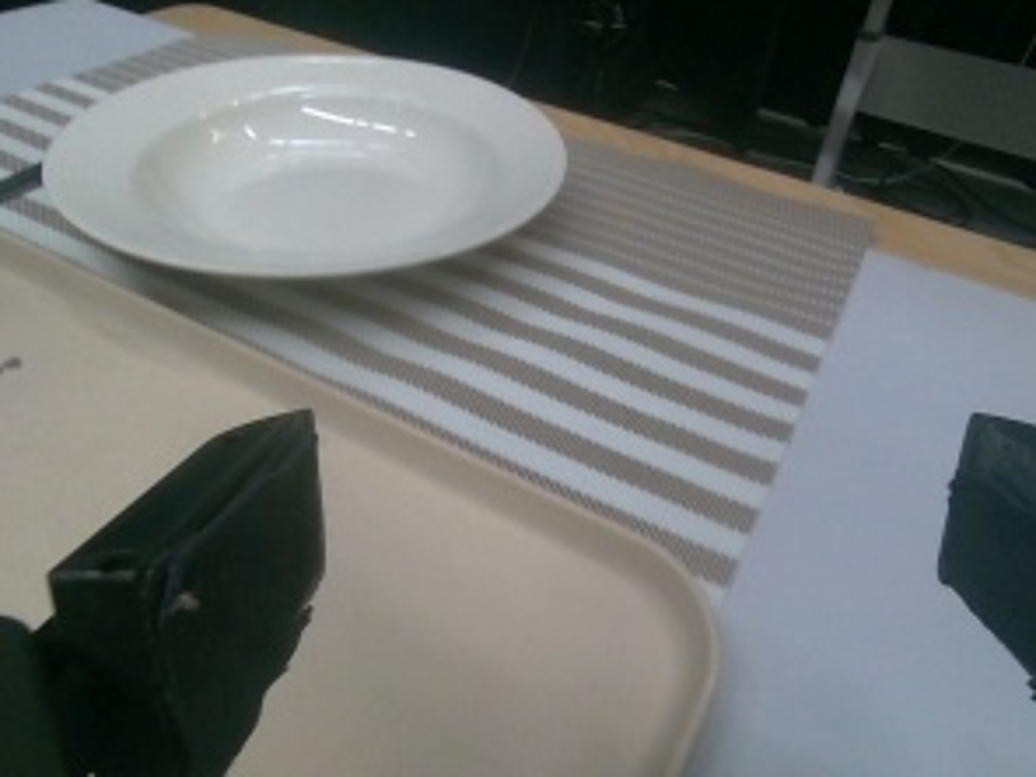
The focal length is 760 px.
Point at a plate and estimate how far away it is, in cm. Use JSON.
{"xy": [260, 166], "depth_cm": 36.3}
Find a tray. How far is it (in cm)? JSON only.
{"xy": [491, 694], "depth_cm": 18.7}
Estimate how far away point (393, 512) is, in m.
0.226
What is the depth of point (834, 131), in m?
1.574
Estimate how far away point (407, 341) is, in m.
0.288
